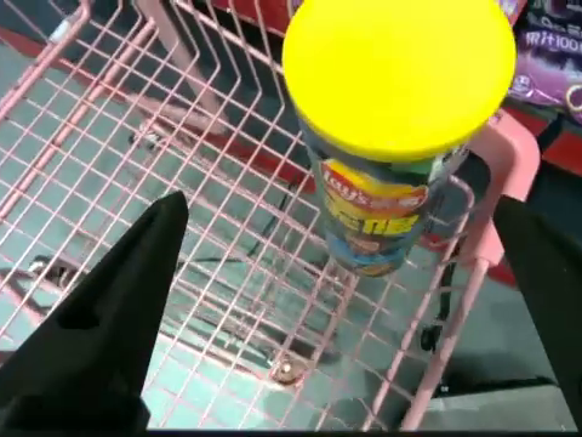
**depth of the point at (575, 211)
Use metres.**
Roughly 0.808m.

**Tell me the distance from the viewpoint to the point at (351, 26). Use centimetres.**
Roughly 12.6cm.

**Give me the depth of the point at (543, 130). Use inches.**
Close to 17.6in.

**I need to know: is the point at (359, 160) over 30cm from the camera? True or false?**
False

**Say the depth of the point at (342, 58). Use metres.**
Approximately 0.124m.

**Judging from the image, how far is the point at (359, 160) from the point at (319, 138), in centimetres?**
Close to 1.5cm.

